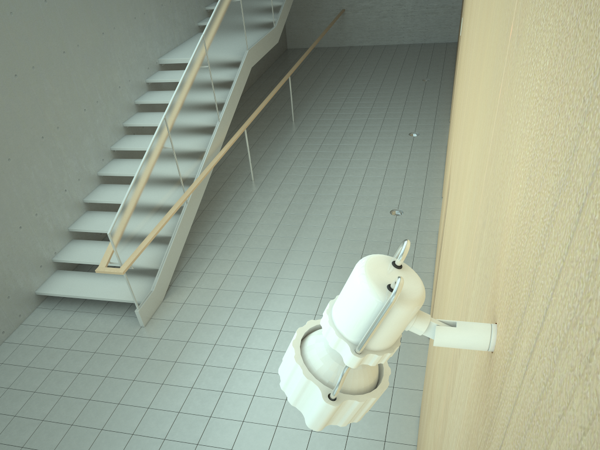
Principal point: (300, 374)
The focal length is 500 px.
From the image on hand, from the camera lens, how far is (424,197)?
7289 mm

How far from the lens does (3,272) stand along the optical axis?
5608mm

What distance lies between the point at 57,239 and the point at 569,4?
7021mm

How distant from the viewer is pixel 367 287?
0.44 meters

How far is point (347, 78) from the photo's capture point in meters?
11.7

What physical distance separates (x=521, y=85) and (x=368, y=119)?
10.4 metres

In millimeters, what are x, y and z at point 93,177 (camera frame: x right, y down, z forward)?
(-2857, -2714, 6886)

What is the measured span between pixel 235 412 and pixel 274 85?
1025cm

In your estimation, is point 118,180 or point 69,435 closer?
point 69,435

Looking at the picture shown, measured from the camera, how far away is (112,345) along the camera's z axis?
549 cm

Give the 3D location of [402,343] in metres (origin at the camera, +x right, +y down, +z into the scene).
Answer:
(1.05, -0.32, 5.13)

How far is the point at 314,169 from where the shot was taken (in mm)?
8308

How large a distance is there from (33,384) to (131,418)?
1.29m

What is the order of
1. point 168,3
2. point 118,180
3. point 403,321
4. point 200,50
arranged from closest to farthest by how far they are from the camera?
point 403,321
point 200,50
point 118,180
point 168,3

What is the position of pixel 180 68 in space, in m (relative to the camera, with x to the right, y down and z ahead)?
(-2.10, -5.40, 8.79)

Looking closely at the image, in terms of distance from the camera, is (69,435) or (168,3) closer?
(69,435)

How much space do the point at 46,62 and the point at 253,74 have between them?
7.38 meters

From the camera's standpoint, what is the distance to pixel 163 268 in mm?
5937

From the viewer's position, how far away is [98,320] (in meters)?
5.84

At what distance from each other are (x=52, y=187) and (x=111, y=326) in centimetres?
202

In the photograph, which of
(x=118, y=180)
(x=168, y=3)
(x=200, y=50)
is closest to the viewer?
(x=200, y=50)

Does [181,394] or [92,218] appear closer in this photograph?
[181,394]

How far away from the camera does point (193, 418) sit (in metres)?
4.64
